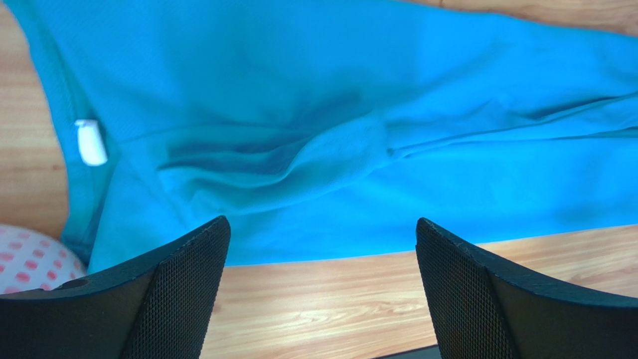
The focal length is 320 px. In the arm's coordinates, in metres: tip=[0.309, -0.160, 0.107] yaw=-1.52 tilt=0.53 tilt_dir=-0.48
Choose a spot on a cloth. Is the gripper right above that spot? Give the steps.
Cloth: at (336, 127)
Going straight down, the gripper lands at: (287, 160)
Error right in the image ≈ 0.035 m
Error up in the image ≈ 0.020 m
Image right, in the arm's axes = (cos(yaw), sin(yaw)) = (cos(-1.52), sin(-1.52)) = (0.051, -0.999)
Image up, in the arm's axes = (-sin(yaw), cos(yaw)) = (0.999, 0.051)
Move = error right · image right + error up · image up = 0.035 · (0.051, -0.999) + 0.020 · (0.999, 0.051) = (0.022, -0.034) m
Goal = tip + move = (0.309, -0.160) + (0.022, -0.034) = (0.331, -0.194) m
Length of the move = √(0.022² + (-0.034)²) = 0.040 m
Lined up (within 0.02 m)? 0.040 ≥ 0.02, so no
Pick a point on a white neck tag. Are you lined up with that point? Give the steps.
White neck tag: at (91, 141)
Going straight down, the gripper lands at: (287, 160)
Error right in the image ≈ -0.117 m
Error up in the image ≈ 0.020 m
Image right, in the arm's axes = (cos(yaw), sin(yaw)) = (cos(-1.52), sin(-1.52)) = (0.051, -0.999)
Image up, in the arm's axes = (-sin(yaw), cos(yaw)) = (0.999, 0.051)
Move = error right · image right + error up · image up = -0.117 · (0.051, -0.999) + 0.020 · (0.999, 0.051) = (0.014, 0.118) m
Goal = tip + move = (0.309, -0.160) + (0.014, 0.118) = (0.323, -0.042) m
Length of the move = √(0.014² + 0.118²) = 0.119 m
Lined up (within 0.02 m)? 0.119 ≥ 0.02, so no
